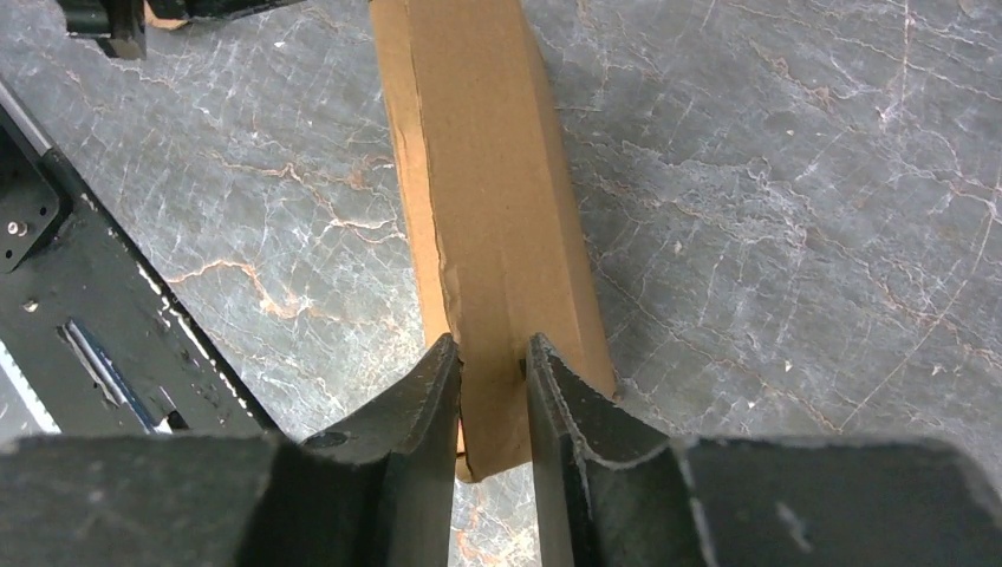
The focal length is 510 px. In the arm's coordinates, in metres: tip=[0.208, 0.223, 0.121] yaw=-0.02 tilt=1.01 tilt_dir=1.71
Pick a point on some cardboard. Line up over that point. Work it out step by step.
Cardboard: at (506, 288)
Going straight down, the gripper lands at: (493, 342)
Error right in the picture ~ 0.004 m
Error up in the picture ~ 0.015 m
Picture right, in the arm's axes = (cos(yaw), sin(yaw)) = (cos(-0.02), sin(-0.02)) = (1.000, -0.020)
Picture up, in the arm's axes = (-sin(yaw), cos(yaw)) = (0.020, 1.000)
Move = error right * picture right + error up * picture up = 0.004 * (1.000, -0.020) + 0.015 * (0.020, 1.000) = (0.004, 0.015) m
Goal = tip + move = (0.208, 0.223) + (0.004, 0.015) = (0.212, 0.238) m
Distance to move = sqrt(0.004**2 + 0.015**2) = 0.016 m
Lined up to begin with (within 0.02 m)? 0.016 < 0.02, so yes
